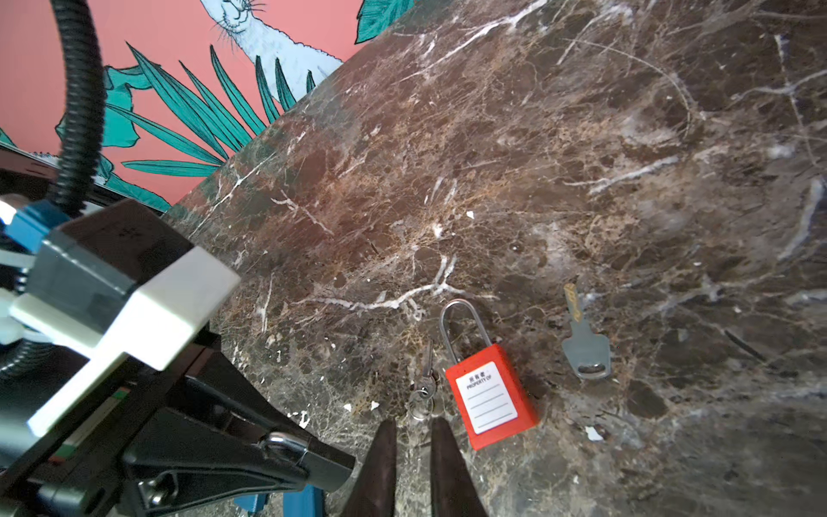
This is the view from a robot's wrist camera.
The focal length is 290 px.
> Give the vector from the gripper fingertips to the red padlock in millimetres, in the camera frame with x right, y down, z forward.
51, 27, 70
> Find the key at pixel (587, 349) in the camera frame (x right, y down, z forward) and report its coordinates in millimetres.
102, 44, 166
